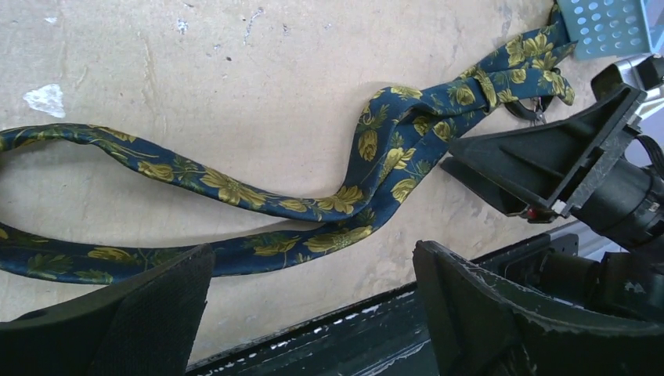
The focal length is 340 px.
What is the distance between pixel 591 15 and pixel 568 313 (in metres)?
0.490

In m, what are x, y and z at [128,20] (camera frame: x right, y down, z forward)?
(-0.121, -0.099, 0.192)

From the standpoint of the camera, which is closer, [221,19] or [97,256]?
[97,256]

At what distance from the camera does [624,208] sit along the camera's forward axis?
0.252 meters

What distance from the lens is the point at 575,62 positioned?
480 millimetres

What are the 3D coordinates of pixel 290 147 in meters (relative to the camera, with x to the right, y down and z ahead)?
(-0.036, -0.033, 0.257)

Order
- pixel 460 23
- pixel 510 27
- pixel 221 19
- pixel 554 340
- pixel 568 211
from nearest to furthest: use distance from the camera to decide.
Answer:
pixel 554 340 < pixel 221 19 < pixel 568 211 < pixel 460 23 < pixel 510 27

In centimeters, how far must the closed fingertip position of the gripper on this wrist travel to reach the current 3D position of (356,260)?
16.4

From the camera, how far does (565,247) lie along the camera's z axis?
1.680 feet

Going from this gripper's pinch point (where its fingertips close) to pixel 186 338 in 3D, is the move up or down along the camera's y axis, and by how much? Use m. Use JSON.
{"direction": "down", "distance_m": 0.028}

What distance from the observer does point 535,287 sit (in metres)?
0.450

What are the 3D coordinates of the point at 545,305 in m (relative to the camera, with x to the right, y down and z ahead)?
(0.050, 0.027, 0.079)

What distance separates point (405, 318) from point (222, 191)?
237mm

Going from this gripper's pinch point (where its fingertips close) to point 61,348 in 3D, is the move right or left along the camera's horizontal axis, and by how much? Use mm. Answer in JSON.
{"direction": "left", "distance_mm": 47}

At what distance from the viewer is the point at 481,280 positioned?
0.099 meters

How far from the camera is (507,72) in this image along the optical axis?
37.2 centimetres

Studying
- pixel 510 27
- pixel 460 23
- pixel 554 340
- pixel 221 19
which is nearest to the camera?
pixel 554 340

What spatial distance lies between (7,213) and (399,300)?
0.302 metres

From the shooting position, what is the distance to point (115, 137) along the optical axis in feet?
0.592

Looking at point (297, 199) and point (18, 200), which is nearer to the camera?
point (18, 200)

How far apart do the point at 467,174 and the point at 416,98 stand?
101mm

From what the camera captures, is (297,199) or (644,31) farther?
(644,31)

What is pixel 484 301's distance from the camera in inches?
3.56

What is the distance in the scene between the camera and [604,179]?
9.89 inches

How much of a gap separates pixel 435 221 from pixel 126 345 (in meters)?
0.315

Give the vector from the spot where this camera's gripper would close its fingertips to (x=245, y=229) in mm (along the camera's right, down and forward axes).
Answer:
(-59, 3, 97)

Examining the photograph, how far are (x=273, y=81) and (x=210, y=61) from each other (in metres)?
0.045
